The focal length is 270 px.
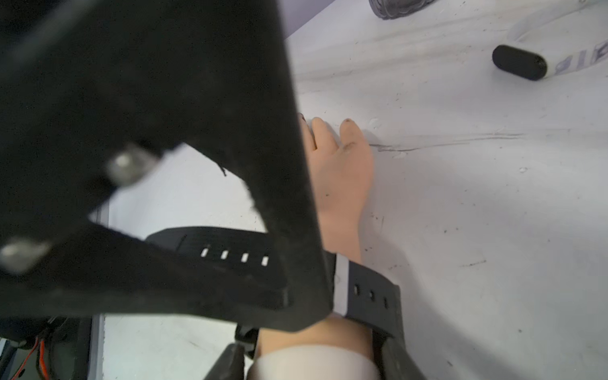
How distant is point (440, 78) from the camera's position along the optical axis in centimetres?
25.0

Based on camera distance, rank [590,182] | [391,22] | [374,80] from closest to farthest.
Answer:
[590,182], [374,80], [391,22]

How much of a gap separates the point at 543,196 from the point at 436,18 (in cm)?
26.4

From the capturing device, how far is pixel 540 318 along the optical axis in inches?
4.45

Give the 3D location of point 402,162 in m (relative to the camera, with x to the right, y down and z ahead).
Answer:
(0.075, -0.020, 0.206)

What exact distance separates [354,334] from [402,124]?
188 millimetres

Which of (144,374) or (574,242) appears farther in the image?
(144,374)

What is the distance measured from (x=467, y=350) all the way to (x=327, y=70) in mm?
328

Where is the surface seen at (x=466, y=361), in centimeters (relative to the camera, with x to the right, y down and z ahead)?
(7.2, 7.1, 11.5)

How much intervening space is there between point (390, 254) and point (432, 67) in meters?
0.195

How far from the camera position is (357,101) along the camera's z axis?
0.286 meters

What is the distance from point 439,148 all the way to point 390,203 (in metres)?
0.056

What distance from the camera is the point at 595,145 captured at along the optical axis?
5.93 inches

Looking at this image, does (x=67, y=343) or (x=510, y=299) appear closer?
(x=510, y=299)

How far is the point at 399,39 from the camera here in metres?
0.333

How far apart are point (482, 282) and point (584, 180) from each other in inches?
3.11

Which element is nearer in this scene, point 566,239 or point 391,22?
point 566,239

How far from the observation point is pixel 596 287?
11.2cm

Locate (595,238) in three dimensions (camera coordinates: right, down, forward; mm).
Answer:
(138, 22, 123)

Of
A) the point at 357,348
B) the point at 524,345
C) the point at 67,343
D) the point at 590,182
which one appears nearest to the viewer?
the point at 357,348

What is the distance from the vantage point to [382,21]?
388 mm

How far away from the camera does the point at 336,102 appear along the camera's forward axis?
30.2 cm

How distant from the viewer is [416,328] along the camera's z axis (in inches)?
5.15
